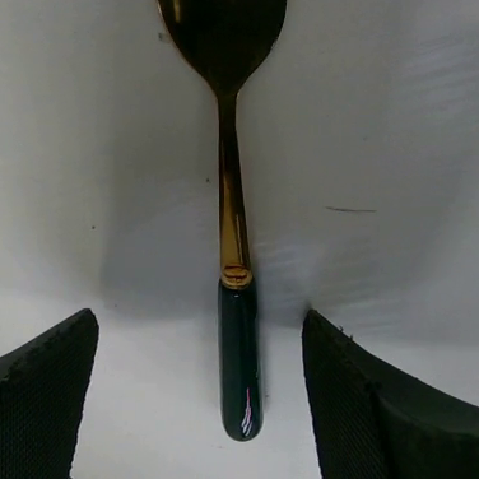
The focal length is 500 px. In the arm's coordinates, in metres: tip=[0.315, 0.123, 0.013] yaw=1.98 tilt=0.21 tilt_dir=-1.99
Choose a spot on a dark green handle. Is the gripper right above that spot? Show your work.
Dark green handle: pixel (240, 359)
Where the gripper would land: (198, 308)
Gap right in the picture ≈ 0.015 m
Gap up in the picture ≈ -0.014 m
Picture right, in the arm's axes = (cos(yaw), sin(yaw)) = (cos(1.98), sin(1.98)) = (-0.398, 0.917)
Picture up, in the arm's axes = (-sin(yaw), cos(yaw)) = (-0.917, -0.398)
Move = gap right * picture right + gap up * picture up = 0.015 * (-0.398, 0.917) + (-0.014) * (-0.917, -0.398) = (0.007, 0.019) m
New position = tip + move = (0.315, 0.123) + (0.007, 0.019) = (0.322, 0.142) m
Distance to move = sqrt(0.007^2 + 0.019^2) = 0.02025 m
Lined up (within 0.02 m)? 0.02025 >= 0.02, so no
